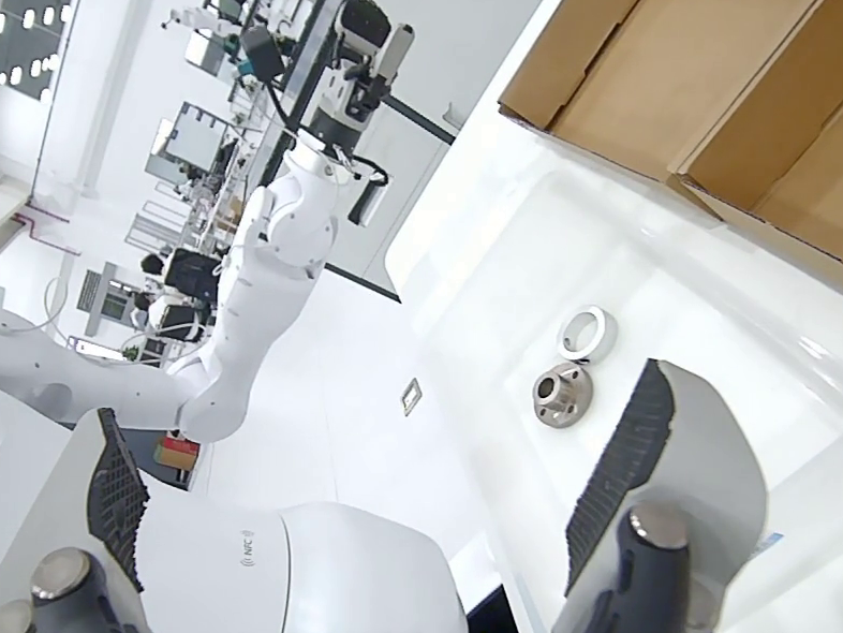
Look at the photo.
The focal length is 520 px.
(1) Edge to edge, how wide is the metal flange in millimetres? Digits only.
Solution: 56
